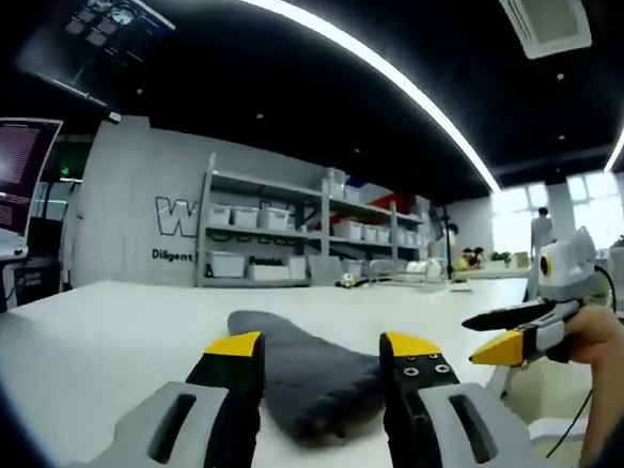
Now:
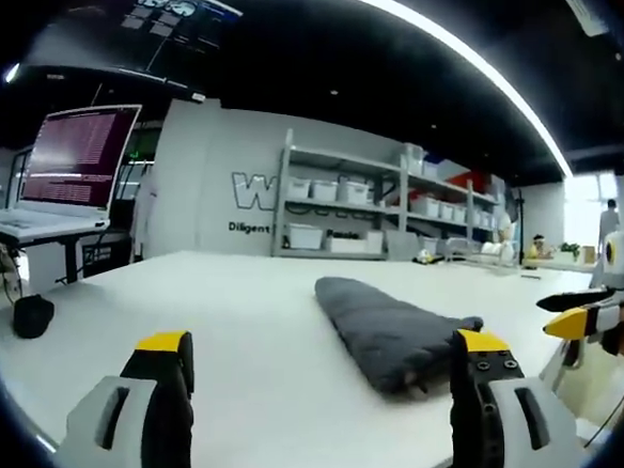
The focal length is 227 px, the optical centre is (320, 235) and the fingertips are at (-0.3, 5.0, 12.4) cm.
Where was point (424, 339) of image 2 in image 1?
[332, 383]
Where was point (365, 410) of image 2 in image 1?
[279, 458]
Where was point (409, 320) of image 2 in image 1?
[317, 359]
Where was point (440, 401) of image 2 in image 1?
[363, 441]
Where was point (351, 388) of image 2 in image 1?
[261, 436]
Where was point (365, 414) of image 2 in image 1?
[279, 462]
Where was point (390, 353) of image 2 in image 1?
[296, 399]
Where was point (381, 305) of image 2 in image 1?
[291, 342]
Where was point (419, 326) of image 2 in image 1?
[328, 366]
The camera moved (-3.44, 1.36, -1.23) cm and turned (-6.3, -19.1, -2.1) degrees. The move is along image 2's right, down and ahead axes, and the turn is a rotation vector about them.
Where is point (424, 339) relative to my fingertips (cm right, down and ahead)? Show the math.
Same point in image 1: (332, 383)
Lens distortion: too large to triangulate
Depth by eye ≈ 17.9 cm
Right of the camera ≈ 9.7 cm
Down from the camera ≈ 9.6 cm
From the fingertips = (right, down, depth) - fingertips = (9.7, 9.6, 17.9) - (-0.3, 5.0, 12.4) = (10.0, 4.6, 5.5) cm
Between the fingers? no
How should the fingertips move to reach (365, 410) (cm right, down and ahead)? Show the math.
Same point in image 1: (279, 458)
Lens distortion: too large to triangulate
Depth by eye ≈ 13.9 cm
Right of the camera ≈ 3.6 cm
Down from the camera ≈ 14.1 cm
From the fingertips = (right, down, depth) - fingertips = (3.6, 14.1, 13.9) - (-0.3, 5.0, 12.4) = (3.9, 9.1, 1.5) cm
Between the fingers? no
